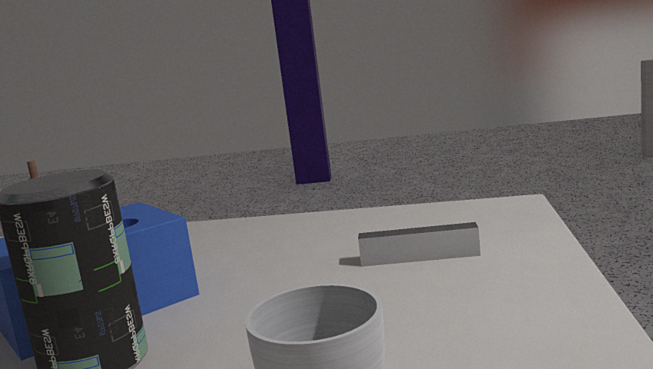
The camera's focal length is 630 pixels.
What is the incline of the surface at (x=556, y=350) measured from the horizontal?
roughly 0°
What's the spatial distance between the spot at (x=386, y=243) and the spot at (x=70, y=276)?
roughly 24.7 centimeters
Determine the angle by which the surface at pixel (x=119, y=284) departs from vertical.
roughly 0°
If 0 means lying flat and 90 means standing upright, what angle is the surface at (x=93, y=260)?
roughly 90°
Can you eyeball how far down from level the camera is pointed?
roughly 13°
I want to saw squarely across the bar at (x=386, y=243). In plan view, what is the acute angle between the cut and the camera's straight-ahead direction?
roughly 4°
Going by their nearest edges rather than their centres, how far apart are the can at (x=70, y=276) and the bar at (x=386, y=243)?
roughly 18.1 centimeters
